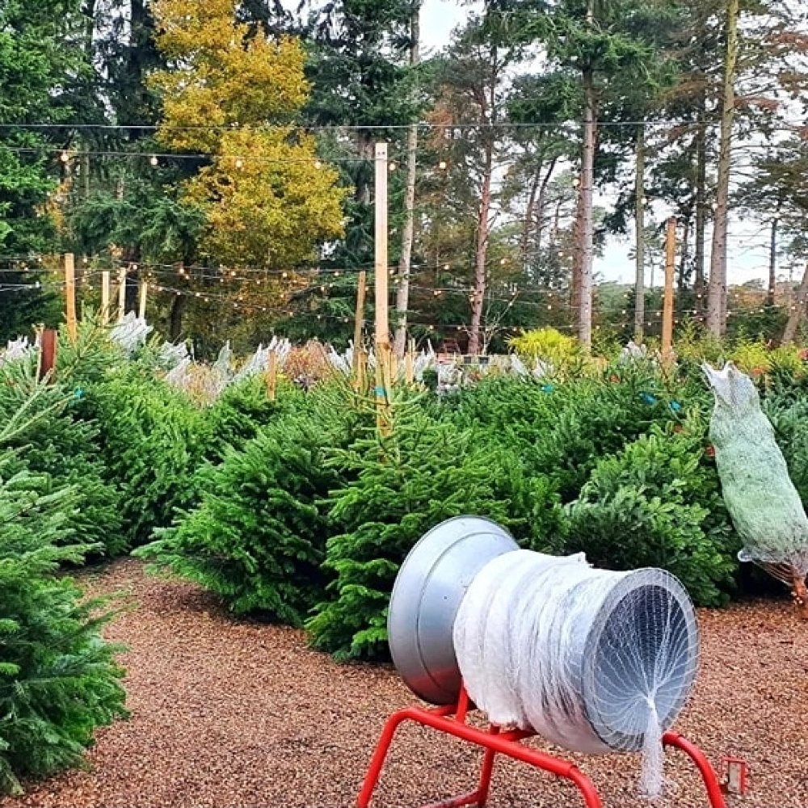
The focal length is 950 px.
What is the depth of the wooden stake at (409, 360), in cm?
719.1
